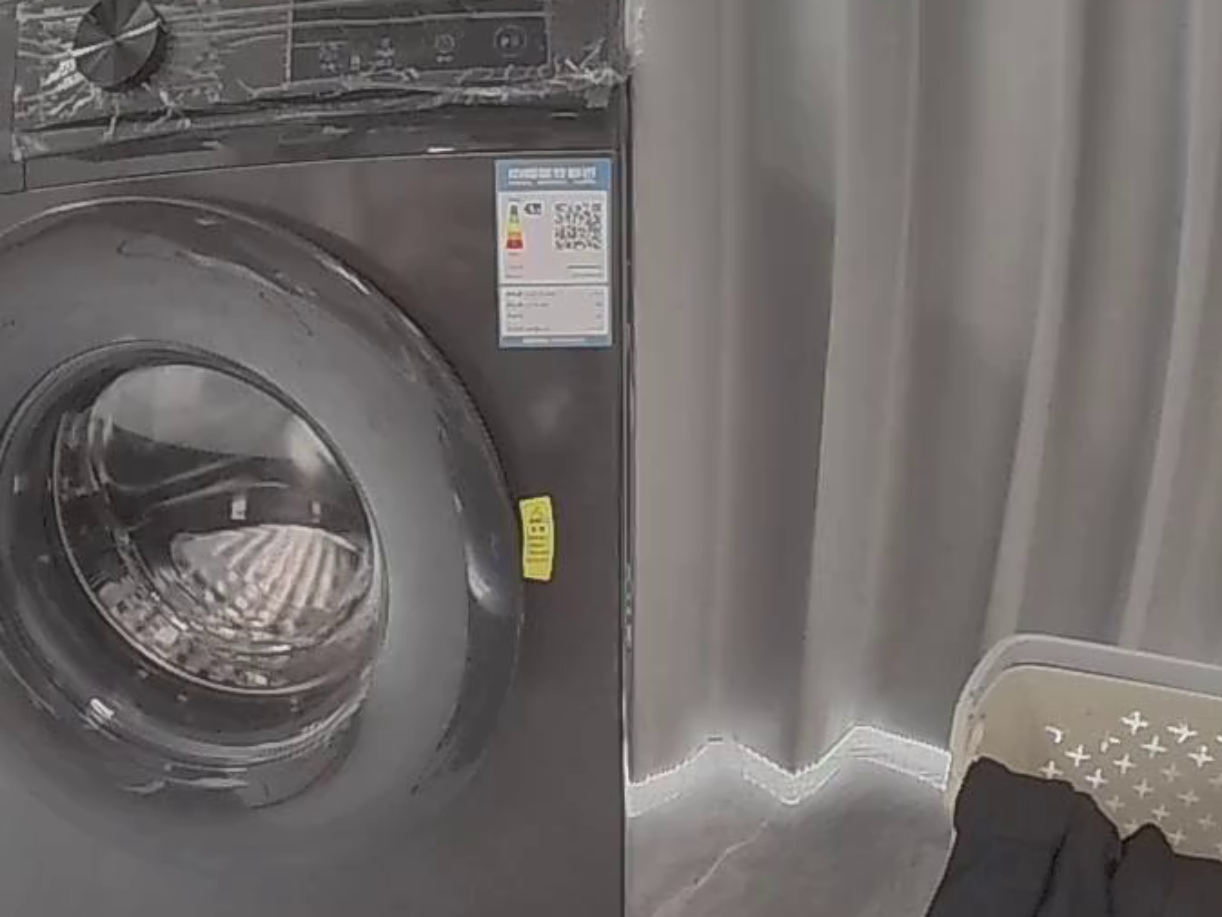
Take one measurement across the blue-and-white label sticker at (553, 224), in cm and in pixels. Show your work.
Actual size ≈ 11.0 cm
Endpoints: (553, 158), (555, 347)
Apparent size = √((555 − 553)² + (347 − 158)²) = 189 px
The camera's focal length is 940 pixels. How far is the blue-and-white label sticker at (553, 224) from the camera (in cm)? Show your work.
Distance = focal length × actual size ÷ apparent size = 940 × 11.0 ÷ 189 = 54.7 cm
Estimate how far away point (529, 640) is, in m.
0.612
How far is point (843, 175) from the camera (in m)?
0.893
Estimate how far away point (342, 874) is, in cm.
67.7
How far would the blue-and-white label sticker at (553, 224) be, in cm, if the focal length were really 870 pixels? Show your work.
Distance = focal length × actual size ÷ apparent size = 870 × 11.0 ÷ 189 = 50.6 cm
